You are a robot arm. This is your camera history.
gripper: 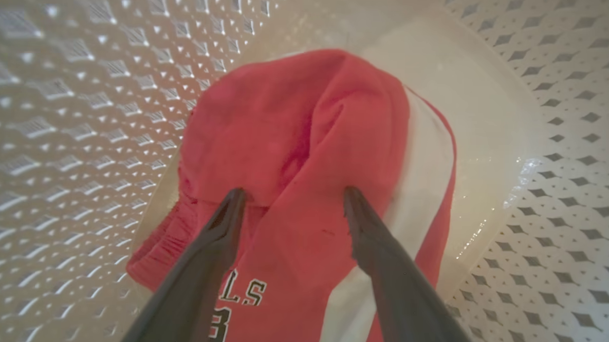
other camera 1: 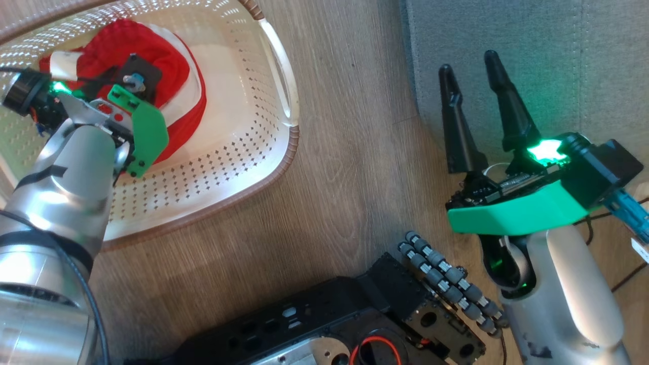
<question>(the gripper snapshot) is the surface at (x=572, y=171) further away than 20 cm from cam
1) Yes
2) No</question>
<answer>2) No</answer>
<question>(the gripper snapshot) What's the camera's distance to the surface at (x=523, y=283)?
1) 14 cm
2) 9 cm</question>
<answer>1) 14 cm</answer>
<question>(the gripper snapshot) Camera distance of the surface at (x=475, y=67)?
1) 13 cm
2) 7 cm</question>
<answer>1) 13 cm</answer>
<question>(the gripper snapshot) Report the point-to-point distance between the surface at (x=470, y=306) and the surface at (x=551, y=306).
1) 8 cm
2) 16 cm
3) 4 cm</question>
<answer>3) 4 cm</answer>
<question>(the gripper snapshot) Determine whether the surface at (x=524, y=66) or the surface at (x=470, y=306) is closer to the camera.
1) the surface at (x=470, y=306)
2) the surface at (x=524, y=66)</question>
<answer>2) the surface at (x=524, y=66)</answer>
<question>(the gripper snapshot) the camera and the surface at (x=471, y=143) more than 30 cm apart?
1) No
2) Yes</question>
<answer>1) No</answer>
